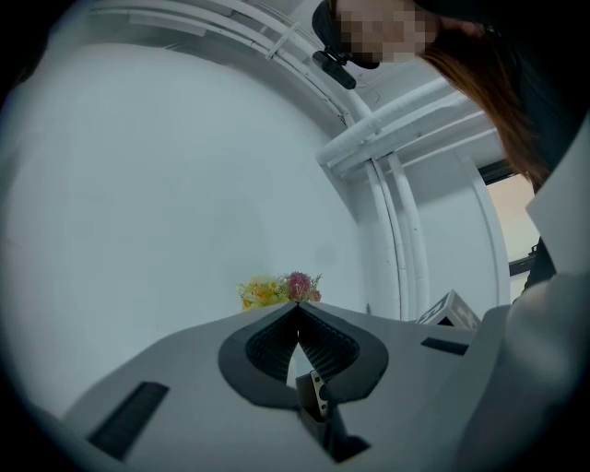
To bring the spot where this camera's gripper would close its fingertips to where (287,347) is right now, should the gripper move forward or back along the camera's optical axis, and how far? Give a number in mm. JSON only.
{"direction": "back", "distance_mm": 23}

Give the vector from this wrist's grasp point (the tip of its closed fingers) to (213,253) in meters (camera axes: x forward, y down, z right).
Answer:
(0.310, 0.004, -0.280)

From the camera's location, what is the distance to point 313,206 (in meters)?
0.832

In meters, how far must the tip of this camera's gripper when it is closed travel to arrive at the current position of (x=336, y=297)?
0.789

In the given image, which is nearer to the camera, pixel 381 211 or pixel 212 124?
pixel 212 124

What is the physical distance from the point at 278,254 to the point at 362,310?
89.4 centimetres

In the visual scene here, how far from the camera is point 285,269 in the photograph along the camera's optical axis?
59.9 centimetres

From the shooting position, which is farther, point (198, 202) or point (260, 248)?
point (260, 248)

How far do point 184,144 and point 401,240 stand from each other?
1222 millimetres

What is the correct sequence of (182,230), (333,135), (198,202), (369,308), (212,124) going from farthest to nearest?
1. (333,135)
2. (369,308)
3. (212,124)
4. (198,202)
5. (182,230)

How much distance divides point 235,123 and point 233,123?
1.2cm

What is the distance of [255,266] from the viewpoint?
0.511 meters

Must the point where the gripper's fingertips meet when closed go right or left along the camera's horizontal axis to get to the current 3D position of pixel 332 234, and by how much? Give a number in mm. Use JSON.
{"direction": "right", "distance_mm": 234}

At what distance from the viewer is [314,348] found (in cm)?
8.2

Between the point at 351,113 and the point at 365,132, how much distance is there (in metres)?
0.651

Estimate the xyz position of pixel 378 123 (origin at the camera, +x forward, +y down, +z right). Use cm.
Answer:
(65.0, -69.7, 51.4)

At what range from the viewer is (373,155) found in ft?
2.965

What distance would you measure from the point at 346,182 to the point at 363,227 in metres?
0.476

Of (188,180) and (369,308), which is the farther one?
(369,308)

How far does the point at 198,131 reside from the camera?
0.444m

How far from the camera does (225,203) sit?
0.482 metres

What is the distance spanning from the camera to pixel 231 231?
0.479 metres

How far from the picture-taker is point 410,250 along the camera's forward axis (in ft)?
2.437

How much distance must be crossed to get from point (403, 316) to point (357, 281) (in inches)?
16.29

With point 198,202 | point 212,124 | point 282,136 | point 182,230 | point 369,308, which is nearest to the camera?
point 182,230

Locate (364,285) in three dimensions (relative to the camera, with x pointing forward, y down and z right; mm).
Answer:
(1068, 418, 581)

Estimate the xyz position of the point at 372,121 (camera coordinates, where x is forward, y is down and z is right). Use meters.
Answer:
(0.656, -0.718, 0.483)
